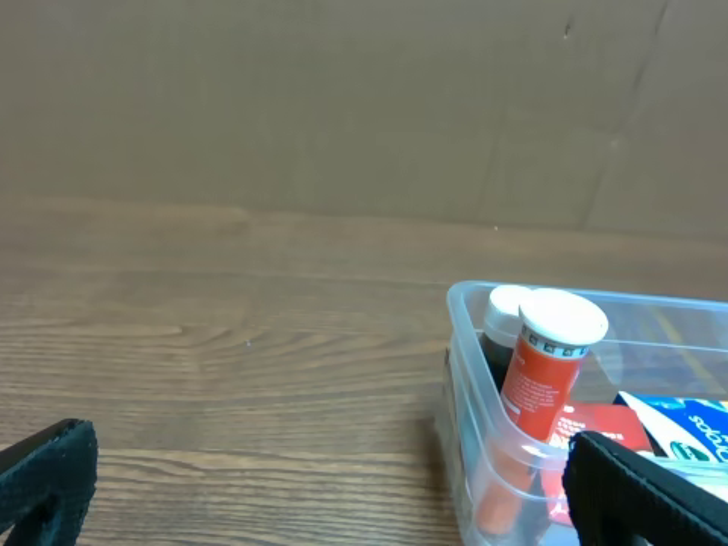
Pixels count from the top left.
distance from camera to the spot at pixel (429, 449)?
about 31.5 cm
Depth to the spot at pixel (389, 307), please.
about 45.1 cm
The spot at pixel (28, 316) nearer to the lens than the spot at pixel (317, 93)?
yep
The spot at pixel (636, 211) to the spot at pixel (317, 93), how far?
about 43.6 cm
